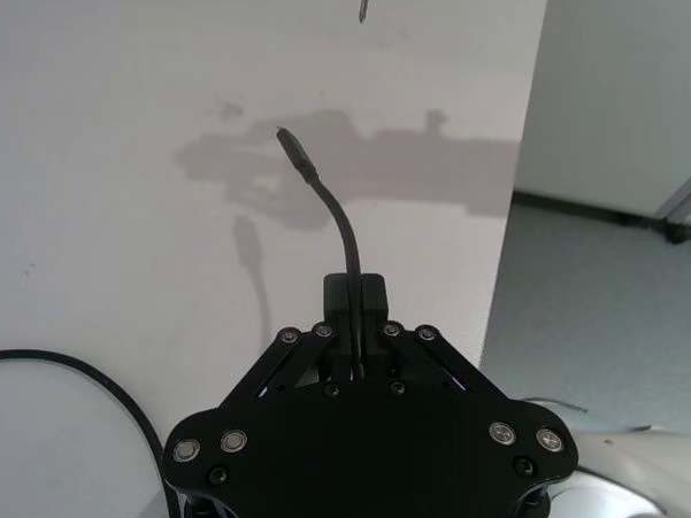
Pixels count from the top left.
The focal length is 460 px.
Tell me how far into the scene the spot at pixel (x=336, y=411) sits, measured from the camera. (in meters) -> About 0.108 m
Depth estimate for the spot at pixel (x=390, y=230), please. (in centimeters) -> About 27.3 cm
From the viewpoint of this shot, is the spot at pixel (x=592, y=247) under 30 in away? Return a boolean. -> False
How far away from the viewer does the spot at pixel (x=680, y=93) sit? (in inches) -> About 32.1 in
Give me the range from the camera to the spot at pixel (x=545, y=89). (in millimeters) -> About 892 mm
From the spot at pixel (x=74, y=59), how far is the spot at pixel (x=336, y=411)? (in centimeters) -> About 37.6 cm
